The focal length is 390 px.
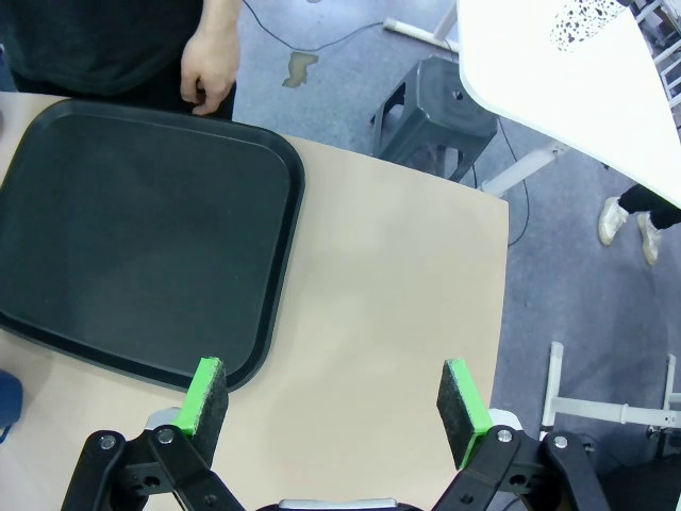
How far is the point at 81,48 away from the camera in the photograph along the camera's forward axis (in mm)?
303

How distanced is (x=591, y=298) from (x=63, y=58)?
5.885 feet

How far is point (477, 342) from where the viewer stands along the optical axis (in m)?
0.40

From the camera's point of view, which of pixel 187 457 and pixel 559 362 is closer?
pixel 187 457

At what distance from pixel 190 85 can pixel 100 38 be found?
0.12 meters

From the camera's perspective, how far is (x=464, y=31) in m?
0.47

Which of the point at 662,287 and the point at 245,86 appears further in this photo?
the point at 662,287

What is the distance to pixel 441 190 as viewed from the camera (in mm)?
419

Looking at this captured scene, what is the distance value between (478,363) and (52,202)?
0.49 m

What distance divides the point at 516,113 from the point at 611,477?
5.224 feet

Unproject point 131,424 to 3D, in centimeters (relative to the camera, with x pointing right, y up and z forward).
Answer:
(-20.1, -15.3, 31.0)

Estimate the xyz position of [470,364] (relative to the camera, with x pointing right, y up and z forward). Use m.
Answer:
(0.139, -0.107, 0.390)

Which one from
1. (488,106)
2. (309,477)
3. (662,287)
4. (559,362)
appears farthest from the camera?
(662,287)

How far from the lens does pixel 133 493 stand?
0.273ft

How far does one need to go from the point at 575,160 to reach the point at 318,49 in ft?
4.09

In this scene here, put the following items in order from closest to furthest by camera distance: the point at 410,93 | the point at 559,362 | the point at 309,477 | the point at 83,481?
the point at 83,481 < the point at 309,477 < the point at 410,93 < the point at 559,362

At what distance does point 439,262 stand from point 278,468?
268mm

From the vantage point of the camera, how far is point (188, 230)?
0.35m

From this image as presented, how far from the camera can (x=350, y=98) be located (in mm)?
1368

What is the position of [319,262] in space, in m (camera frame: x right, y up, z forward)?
(-0.021, 0.002, 0.376)

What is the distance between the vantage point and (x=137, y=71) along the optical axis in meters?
0.36

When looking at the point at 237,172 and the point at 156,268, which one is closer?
the point at 156,268

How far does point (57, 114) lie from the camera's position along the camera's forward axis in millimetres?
336
